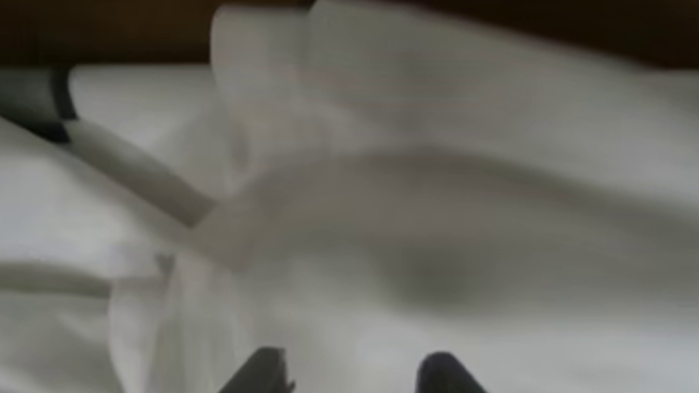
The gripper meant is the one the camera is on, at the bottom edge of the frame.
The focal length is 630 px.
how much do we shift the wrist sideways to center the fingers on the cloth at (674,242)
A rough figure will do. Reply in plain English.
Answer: The arm's lateral step to align the jaws with the cloth at (674,242) is 7 cm right.
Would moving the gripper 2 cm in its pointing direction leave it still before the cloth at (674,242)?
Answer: yep
